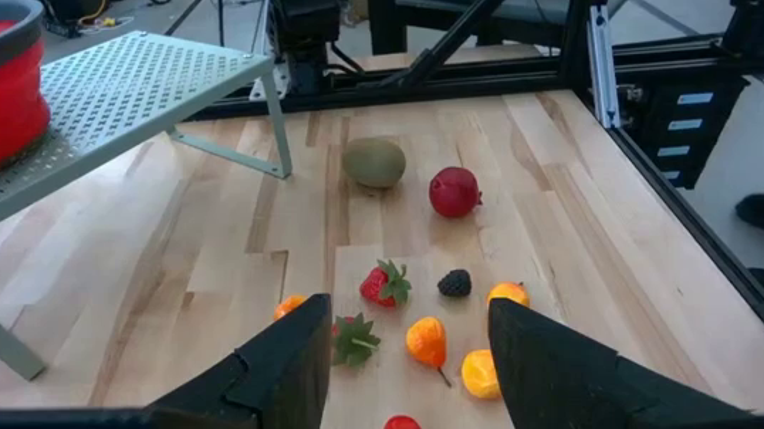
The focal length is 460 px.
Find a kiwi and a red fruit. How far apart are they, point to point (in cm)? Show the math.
Kiwi: at (372, 154), depth ≈ 46.8 cm
Red fruit: at (455, 195), depth ≈ 42.4 cm
Offset across the image ≈ 8.8 cm
Depth offset = 46.8 − 42.4 = 4.4 cm
Total distance = √(offset across the image² + depth offset²) = √(8.8² + 4.4²) = 9.8 cm
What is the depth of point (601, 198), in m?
0.453
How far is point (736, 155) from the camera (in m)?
1.622
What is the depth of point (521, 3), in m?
0.702
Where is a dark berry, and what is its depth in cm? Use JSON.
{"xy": [455, 286], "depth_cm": 36.4}
